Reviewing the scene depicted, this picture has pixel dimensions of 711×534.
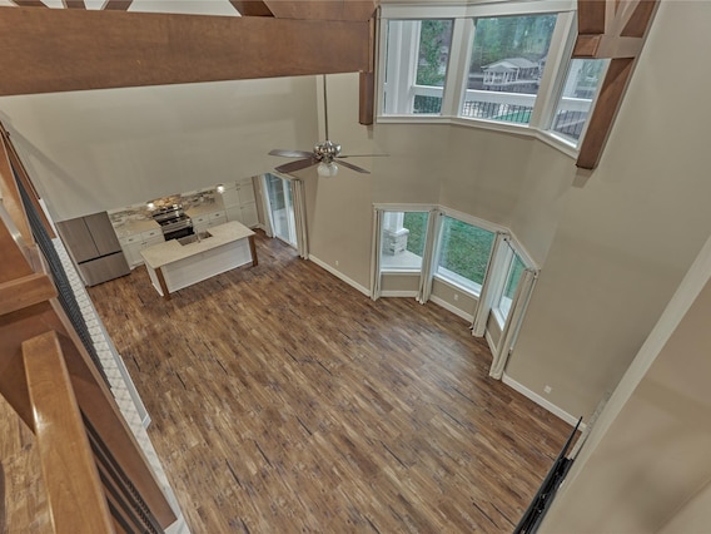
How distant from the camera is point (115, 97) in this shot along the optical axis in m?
4.28

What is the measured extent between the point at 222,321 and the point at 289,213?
3173 millimetres

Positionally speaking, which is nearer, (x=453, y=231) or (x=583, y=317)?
(x=583, y=317)

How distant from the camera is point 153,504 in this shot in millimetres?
1730

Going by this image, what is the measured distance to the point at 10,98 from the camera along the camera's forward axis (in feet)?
11.9

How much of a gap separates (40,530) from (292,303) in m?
4.69

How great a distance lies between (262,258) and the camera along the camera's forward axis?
7956mm

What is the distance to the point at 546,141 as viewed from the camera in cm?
371

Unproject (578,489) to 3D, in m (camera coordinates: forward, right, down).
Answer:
(1.55, 1.00, 1.00)

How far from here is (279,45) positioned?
6.30 feet

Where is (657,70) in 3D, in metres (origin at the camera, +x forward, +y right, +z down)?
(2.50, 2.18, -1.41)

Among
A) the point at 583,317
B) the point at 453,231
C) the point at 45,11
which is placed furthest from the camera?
the point at 453,231

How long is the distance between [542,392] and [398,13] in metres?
5.12

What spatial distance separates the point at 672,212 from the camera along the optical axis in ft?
8.75

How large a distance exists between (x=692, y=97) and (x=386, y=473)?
426cm

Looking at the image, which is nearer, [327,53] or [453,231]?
[327,53]

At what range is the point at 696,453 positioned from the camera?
1.19m

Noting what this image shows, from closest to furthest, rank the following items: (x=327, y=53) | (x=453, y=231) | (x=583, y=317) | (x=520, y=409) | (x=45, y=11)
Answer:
(x=45, y=11), (x=327, y=53), (x=583, y=317), (x=520, y=409), (x=453, y=231)

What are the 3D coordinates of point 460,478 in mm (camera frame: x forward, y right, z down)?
(3819, 1157, 2341)

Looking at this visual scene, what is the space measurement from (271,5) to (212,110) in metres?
3.70

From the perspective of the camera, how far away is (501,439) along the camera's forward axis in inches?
165

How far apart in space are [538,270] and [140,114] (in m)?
5.36
